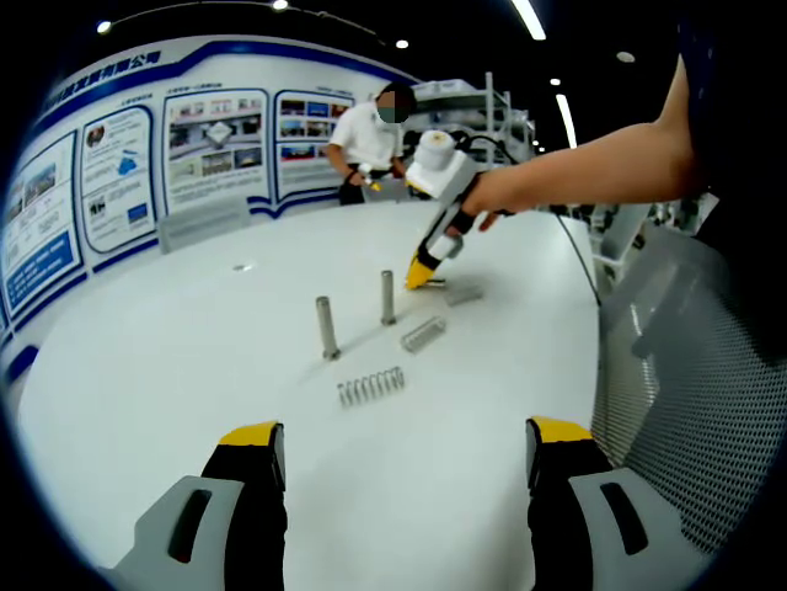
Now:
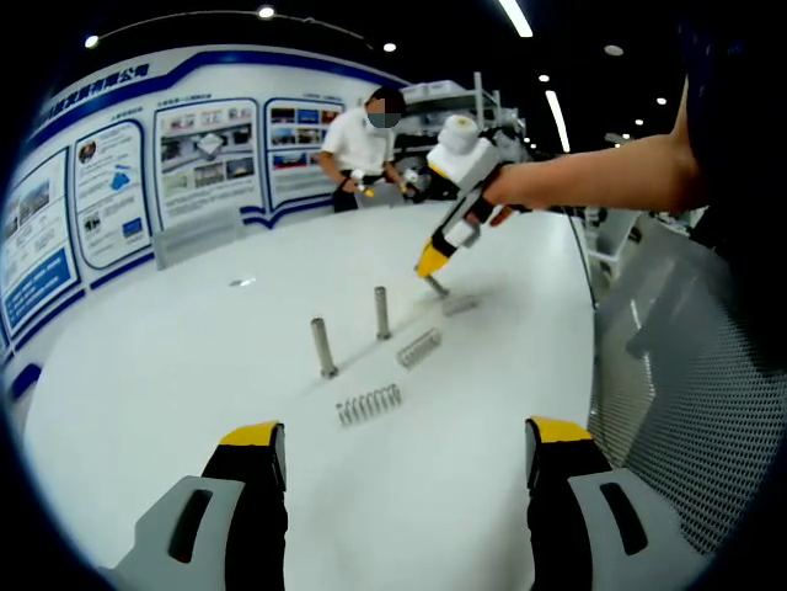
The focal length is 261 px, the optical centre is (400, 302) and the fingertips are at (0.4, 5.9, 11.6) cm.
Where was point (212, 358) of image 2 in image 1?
[211, 340]
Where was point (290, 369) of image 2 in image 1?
[291, 353]
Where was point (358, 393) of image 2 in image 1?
[361, 375]
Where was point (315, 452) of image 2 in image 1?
[314, 435]
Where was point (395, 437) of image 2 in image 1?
[396, 424]
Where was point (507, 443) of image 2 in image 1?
[506, 440]
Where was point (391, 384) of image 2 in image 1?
[395, 367]
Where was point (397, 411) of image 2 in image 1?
[399, 396]
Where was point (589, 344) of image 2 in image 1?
[593, 340]
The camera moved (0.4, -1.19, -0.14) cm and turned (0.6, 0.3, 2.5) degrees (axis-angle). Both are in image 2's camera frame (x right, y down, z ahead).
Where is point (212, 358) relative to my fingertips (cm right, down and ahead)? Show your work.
Match in image 1: (211, 340)
Lens distortion: too large to triangulate
Depth by eye ~ 24.7 cm
Right of the camera ~ -22.5 cm
Down from the camera ~ 6.7 cm
From the fingertips = (right, down, depth) - fingertips = (-22.5, 6.7, 24.7) - (0.4, 5.9, 11.6) = (-22.9, 0.8, 13.1) cm
Between the fingers? no
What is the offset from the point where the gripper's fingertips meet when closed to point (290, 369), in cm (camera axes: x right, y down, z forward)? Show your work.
Match in image 1: (291, 353)
Lens distortion: too large to triangulate
Depth by eye ~ 23.7 cm
Right of the camera ~ -10.9 cm
Down from the camera ~ 6.7 cm
From the fingertips = (right, down, depth) - fingertips = (-10.9, 6.7, 23.7) - (0.4, 5.9, 11.6) = (-11.3, 0.8, 12.1) cm
Between the fingers? no
